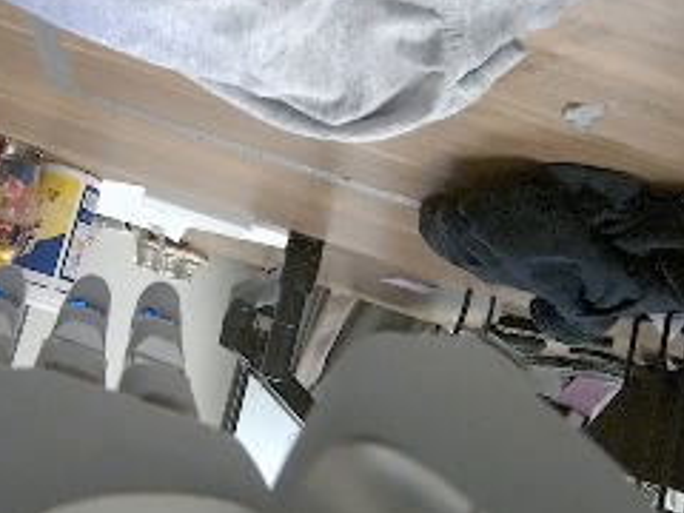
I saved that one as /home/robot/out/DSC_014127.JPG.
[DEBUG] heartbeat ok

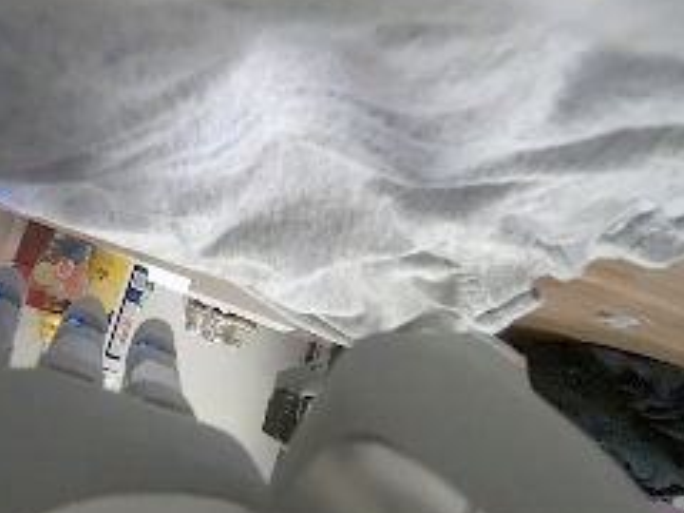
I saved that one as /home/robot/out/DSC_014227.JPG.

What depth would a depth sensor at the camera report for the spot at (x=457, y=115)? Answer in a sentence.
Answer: The camera sees the spot at (x=457, y=115) at a depth of 13 cm.
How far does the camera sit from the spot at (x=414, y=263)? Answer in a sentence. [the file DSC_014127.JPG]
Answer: Looking through the camera, the spot at (x=414, y=263) is about 76 cm away.
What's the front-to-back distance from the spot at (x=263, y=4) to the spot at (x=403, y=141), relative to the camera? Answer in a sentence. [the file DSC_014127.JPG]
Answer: Relative to the camera, the spot at (x=403, y=141) is deeper than the spot at (x=263, y=4) by 21 cm.
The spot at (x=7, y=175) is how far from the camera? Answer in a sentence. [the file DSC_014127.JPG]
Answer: Measured from the camera, the spot at (x=7, y=175) is 83 cm away.
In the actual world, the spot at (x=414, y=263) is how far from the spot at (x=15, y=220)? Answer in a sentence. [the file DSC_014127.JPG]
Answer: From the spot at (x=414, y=263) to the spot at (x=15, y=220) it is 58 cm.
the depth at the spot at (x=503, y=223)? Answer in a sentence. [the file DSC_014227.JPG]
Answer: Seen from the camera, the spot at (x=503, y=223) lies at a depth of 20 cm.
